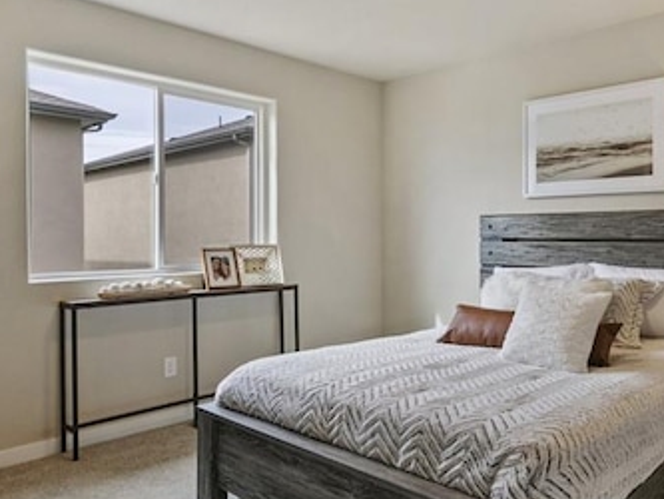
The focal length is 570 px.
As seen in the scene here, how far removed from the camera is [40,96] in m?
3.41

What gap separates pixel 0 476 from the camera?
304 centimetres

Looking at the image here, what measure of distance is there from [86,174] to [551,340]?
9.10 feet

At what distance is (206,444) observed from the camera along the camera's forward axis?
257 centimetres

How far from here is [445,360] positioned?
98.1 inches

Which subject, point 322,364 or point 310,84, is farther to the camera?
point 310,84

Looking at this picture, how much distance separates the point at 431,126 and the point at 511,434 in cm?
324

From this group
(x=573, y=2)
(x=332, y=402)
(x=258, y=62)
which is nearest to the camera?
(x=332, y=402)

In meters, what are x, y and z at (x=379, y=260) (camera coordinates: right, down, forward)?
(0.44, 0.09, 4.89)

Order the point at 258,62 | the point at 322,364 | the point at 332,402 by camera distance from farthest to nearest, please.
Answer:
1. the point at 258,62
2. the point at 322,364
3. the point at 332,402

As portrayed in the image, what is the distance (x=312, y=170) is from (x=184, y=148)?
0.95 metres

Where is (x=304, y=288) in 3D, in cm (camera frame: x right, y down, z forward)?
(-18, 29, 442)

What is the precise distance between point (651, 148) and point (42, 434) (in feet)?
12.3

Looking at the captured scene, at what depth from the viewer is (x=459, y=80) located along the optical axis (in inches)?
168

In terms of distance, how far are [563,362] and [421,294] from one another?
2303 millimetres

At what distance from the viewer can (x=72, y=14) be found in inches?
133

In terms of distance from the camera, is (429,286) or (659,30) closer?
(659,30)

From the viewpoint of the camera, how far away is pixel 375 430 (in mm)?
1902

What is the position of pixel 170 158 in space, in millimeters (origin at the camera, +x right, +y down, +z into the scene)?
(-1013, -592, 3910)

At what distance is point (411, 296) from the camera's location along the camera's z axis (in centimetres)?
466

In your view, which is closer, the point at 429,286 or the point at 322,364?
the point at 322,364

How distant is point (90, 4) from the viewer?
343 centimetres

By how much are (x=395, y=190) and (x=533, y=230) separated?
55.5 inches
